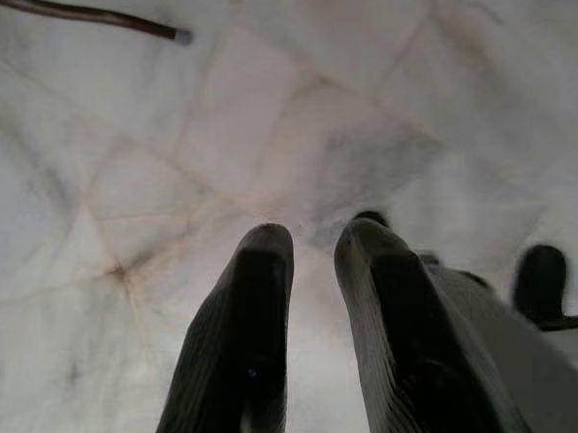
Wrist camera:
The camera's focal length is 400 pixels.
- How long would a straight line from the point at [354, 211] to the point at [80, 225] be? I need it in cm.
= 48.4
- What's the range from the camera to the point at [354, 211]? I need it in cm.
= 63.8
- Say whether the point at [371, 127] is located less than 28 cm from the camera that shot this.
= No.
